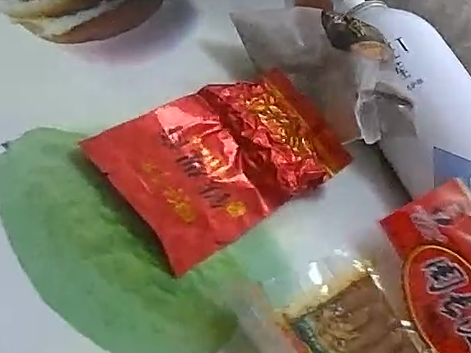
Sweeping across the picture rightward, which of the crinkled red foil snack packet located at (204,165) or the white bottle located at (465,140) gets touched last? The white bottle.
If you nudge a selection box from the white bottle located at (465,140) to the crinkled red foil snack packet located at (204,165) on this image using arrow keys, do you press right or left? Left.
